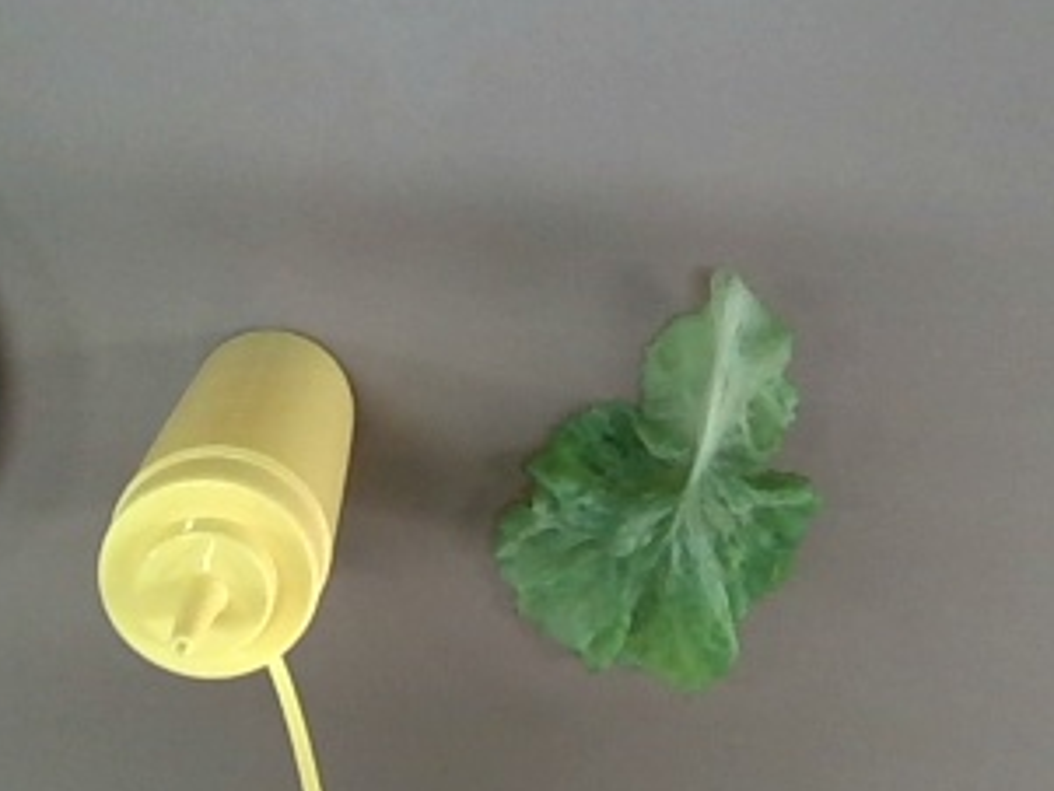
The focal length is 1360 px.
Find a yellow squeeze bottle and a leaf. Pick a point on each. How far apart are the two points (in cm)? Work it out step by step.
Yellow squeeze bottle: at (229, 516), depth ≈ 37.5 cm
Leaf: at (656, 523), depth ≈ 53.3 cm
Offset across the image ≈ 13.6 cm
Depth offset = 53.3 - 37.5 = 15.8 cm
Total distance = √(offset across the image² + depth offset²) = √(13.6² + 15.8²) = 20.8 cm
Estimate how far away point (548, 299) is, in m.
0.528
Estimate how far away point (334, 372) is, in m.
0.522
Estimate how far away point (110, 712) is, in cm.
57.2
